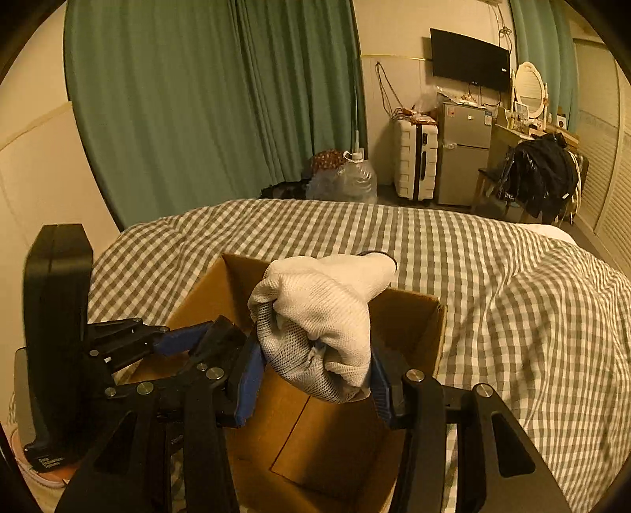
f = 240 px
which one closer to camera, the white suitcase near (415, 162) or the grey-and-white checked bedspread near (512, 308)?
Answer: The grey-and-white checked bedspread
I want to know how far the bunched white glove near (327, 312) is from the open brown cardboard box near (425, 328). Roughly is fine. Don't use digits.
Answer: Thirteen centimetres
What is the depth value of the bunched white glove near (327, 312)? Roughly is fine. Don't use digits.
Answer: Nine centimetres
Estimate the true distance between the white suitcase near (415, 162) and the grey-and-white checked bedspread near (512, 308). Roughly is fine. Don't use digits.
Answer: One hundred fifty centimetres
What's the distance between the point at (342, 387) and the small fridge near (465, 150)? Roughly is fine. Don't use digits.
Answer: One hundred seventy-eight centimetres
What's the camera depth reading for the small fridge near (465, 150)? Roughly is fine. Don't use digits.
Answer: One hundred twenty-nine centimetres
